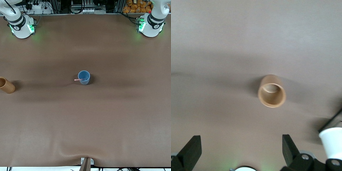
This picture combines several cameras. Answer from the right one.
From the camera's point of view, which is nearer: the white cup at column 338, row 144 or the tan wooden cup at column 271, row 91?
The white cup.

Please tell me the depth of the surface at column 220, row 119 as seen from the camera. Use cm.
Roughly 61.4 centimeters.

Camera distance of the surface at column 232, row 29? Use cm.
Roughly 49.5 centimeters.

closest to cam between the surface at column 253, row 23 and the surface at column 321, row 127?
The surface at column 253, row 23.

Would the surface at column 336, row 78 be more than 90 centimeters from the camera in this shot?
No.

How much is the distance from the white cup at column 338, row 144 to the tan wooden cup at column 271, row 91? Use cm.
Roughly 27.6 centimeters.

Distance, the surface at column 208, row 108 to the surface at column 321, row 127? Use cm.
Roughly 48.8 centimeters.

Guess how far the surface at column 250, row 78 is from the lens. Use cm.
Roughly 54.4 centimeters.

